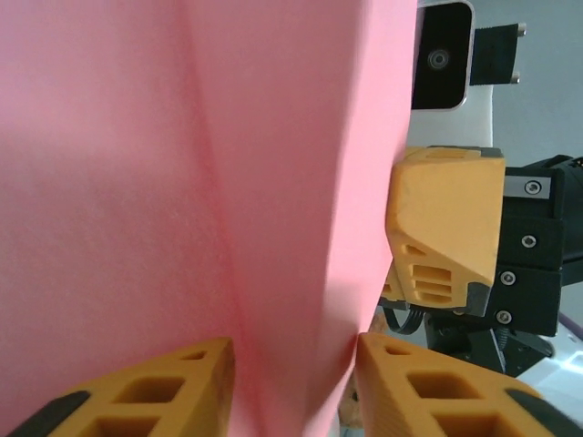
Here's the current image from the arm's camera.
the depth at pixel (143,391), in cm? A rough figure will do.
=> 7 cm.
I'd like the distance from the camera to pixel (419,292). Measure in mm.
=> 113 mm.
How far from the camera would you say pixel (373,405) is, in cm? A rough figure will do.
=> 8 cm.
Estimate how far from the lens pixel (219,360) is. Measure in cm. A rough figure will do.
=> 8 cm.
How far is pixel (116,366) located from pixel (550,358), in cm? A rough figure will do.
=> 27 cm.
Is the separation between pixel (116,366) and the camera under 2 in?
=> No.
